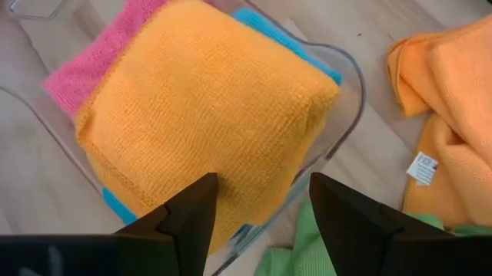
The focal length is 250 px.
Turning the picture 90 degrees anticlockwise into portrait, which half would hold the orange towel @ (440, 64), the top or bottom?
top
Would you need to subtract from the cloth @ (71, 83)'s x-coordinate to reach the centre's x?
no
